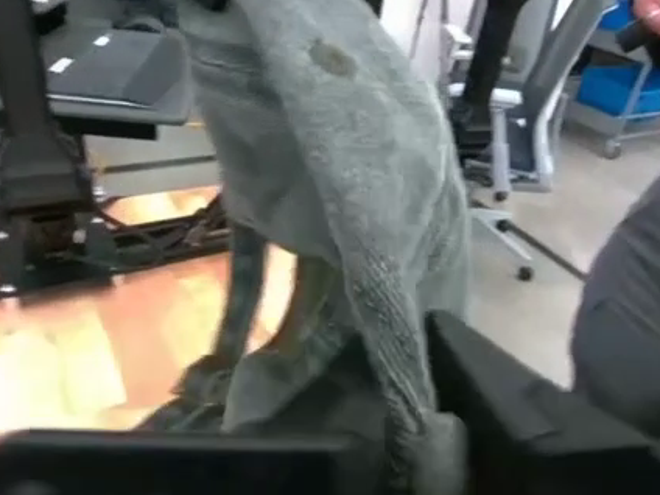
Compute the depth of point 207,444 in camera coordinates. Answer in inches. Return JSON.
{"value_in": 1.5}
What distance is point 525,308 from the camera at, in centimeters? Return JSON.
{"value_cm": 195.8}
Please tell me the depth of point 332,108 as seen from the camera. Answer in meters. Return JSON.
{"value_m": 0.095}
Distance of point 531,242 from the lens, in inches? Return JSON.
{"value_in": 94.3}
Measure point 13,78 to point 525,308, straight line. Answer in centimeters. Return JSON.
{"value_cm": 187.4}
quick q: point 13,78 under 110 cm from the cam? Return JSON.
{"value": true}
